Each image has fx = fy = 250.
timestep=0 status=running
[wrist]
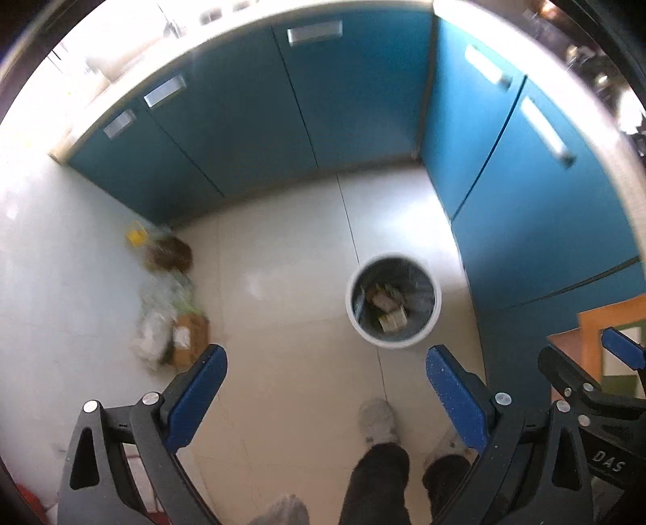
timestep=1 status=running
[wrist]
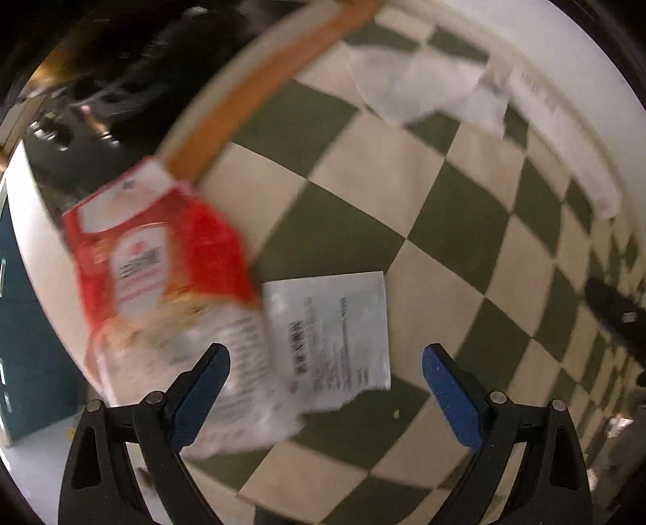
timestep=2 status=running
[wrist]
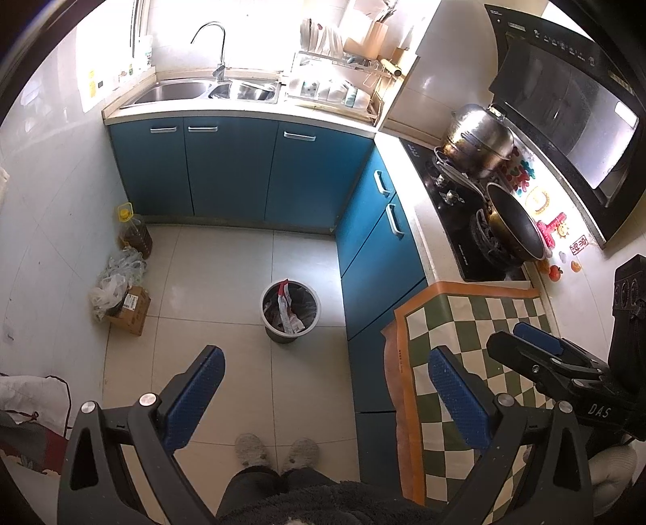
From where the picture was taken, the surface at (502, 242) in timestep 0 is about 50.7 cm away.
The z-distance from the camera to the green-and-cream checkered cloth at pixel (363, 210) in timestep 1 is 15.4 cm.
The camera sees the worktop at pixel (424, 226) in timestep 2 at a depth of 61.6 cm.
